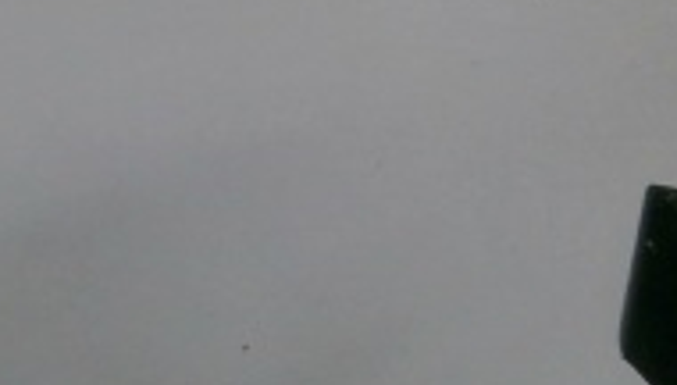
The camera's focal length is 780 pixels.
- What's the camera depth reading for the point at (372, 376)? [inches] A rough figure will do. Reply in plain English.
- Approximately 7 inches.
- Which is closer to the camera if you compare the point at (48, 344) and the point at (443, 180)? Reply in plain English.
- Pretty sure it's the point at (48, 344).
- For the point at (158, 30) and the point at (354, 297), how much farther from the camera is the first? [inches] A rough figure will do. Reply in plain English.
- About 2 inches further away.
